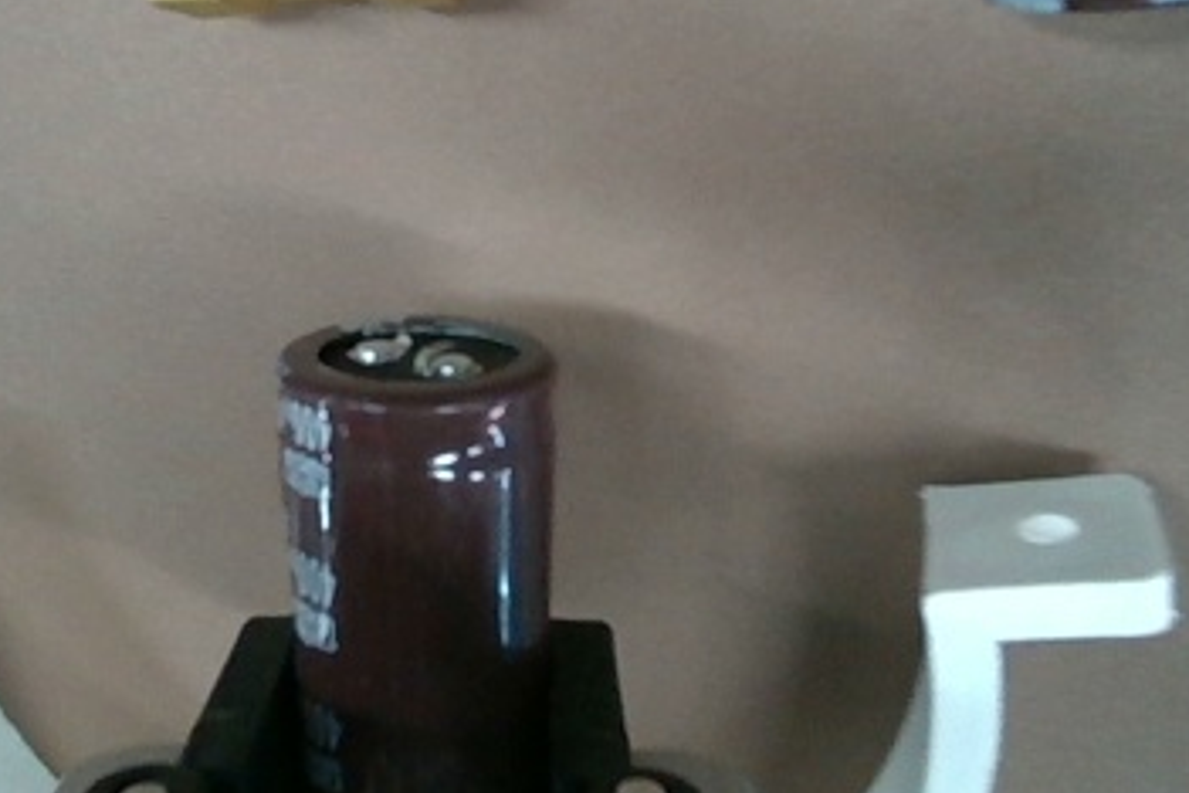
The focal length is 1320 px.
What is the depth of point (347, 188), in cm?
17.3
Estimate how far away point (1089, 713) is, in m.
0.17
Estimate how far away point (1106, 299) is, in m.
0.16
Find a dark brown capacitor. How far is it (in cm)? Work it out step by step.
Position in the image: (414, 425)
Edges: (296, 626), (547, 626)
Size in the image = 547 - 296 = 251 px
Real size ~ 2.6 cm
Distance from the camera = focal length * real size / size in the image = 1320 * 2.6 / 251 = 13.7 cm
